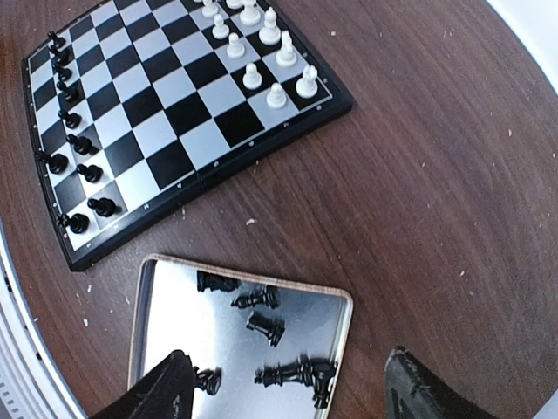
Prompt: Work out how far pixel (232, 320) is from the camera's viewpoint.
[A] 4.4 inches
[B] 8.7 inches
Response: [B] 8.7 inches

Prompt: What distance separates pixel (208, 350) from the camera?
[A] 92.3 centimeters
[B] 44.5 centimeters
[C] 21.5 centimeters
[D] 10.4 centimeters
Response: [C] 21.5 centimeters

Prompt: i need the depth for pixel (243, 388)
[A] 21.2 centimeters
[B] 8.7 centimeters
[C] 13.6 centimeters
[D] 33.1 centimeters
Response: [A] 21.2 centimeters

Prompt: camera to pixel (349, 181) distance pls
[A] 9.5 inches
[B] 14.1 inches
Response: [A] 9.5 inches

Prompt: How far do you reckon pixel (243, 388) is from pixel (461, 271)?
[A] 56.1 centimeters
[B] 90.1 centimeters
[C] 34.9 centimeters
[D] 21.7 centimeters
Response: [D] 21.7 centimeters

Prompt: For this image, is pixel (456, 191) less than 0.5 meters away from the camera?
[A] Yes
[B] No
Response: [A] Yes

